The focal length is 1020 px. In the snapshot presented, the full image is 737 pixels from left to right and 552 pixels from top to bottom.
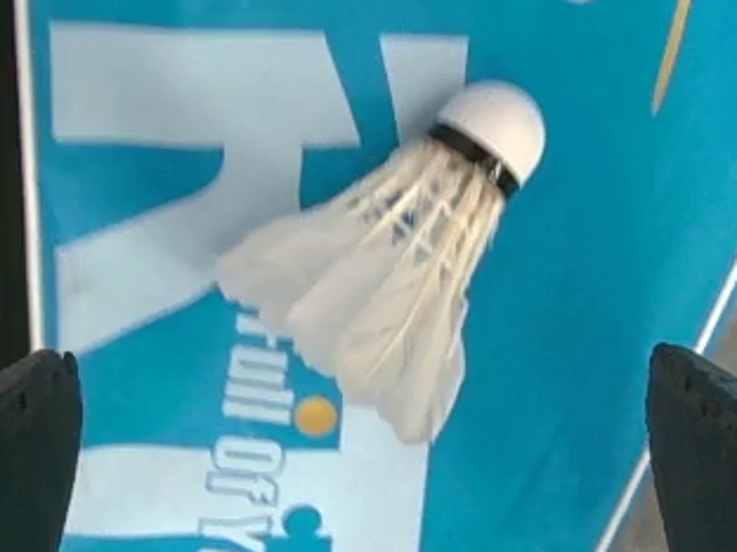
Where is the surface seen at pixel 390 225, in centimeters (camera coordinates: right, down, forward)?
(0.5, -1.2, 23.0)

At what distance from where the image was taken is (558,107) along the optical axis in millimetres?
254

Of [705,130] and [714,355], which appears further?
[714,355]

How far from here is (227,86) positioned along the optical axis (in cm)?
24.5

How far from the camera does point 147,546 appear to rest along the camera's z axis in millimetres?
294

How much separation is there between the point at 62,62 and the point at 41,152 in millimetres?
23

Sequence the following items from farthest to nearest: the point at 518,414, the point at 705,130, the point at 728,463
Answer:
the point at 518,414 > the point at 705,130 > the point at 728,463

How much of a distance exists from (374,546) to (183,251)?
0.104 meters

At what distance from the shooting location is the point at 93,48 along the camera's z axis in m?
0.236

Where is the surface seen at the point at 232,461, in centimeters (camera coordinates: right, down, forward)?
(-3.8, 5.1, 28.6)

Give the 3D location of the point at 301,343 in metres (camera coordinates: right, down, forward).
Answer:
(-0.014, 0.014, 0.216)

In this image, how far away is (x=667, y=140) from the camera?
254 mm

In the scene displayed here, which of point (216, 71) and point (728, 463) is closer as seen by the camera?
point (728, 463)

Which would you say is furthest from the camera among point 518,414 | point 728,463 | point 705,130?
point 518,414

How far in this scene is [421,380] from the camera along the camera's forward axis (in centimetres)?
22.9

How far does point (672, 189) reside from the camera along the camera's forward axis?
0.847 feet

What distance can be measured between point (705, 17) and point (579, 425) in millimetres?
112

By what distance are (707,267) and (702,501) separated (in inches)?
6.16

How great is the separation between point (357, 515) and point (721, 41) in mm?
161

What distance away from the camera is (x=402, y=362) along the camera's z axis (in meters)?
0.225

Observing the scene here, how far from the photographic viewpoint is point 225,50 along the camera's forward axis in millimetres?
242

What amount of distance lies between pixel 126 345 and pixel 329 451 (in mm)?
64
